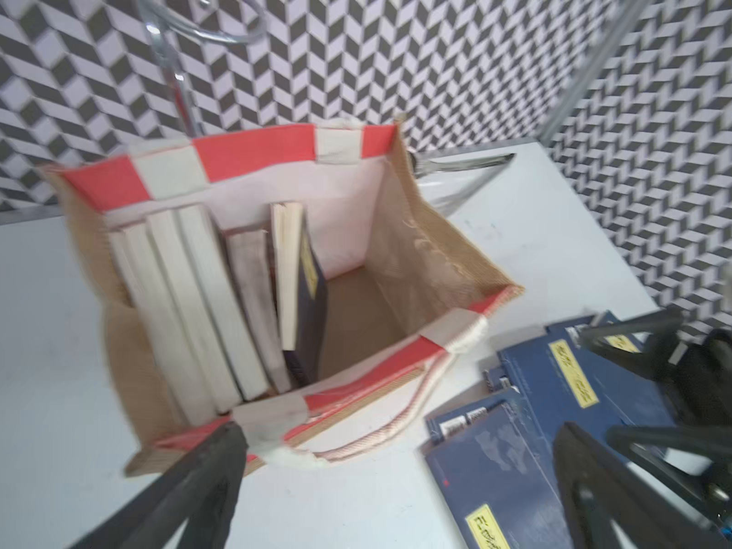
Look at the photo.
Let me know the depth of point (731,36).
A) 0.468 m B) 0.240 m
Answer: A)
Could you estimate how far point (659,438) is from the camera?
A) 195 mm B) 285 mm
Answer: A)
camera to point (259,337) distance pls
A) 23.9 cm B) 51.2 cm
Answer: A)
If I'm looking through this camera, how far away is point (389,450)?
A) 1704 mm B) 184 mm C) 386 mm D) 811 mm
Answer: C)
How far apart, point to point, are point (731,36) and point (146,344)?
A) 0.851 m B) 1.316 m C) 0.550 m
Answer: A)
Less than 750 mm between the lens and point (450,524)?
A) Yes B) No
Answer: A)
